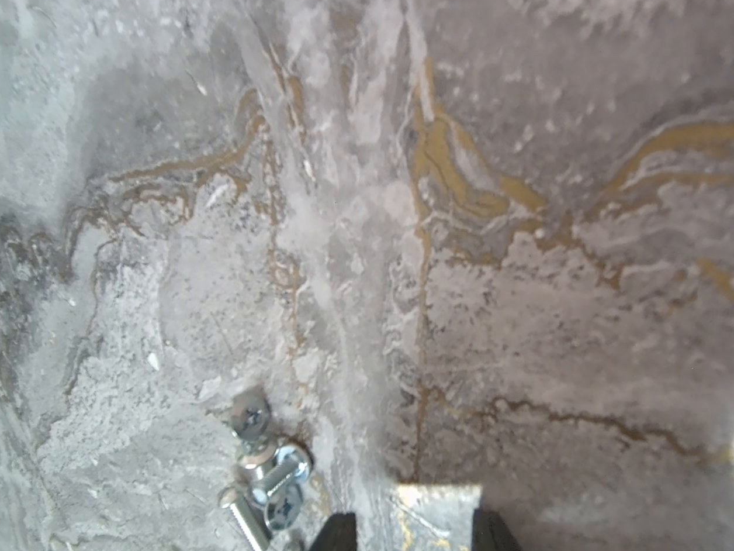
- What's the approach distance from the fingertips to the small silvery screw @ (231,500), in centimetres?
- ~2.8 centimetres
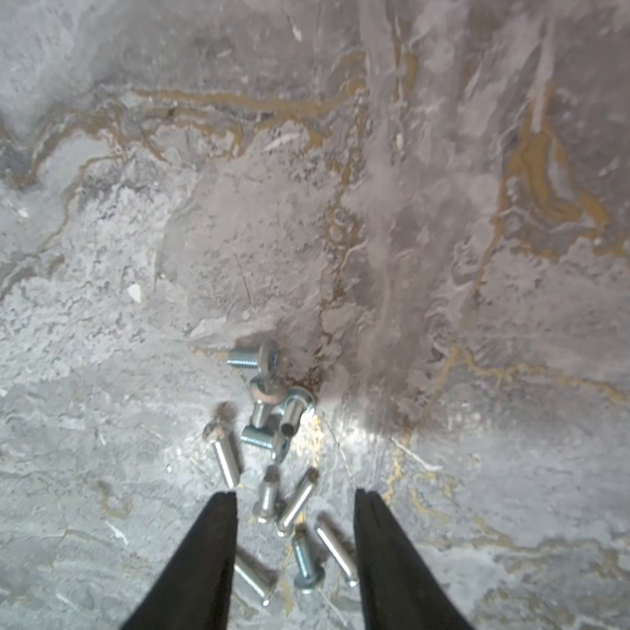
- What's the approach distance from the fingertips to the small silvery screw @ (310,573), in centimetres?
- ~1.5 centimetres
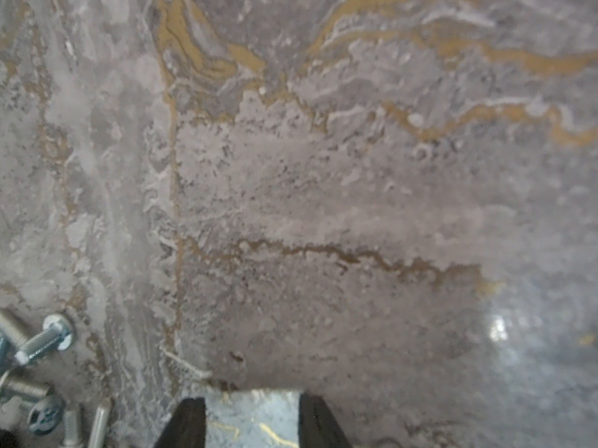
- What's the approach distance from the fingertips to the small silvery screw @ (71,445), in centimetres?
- ~1.6 centimetres
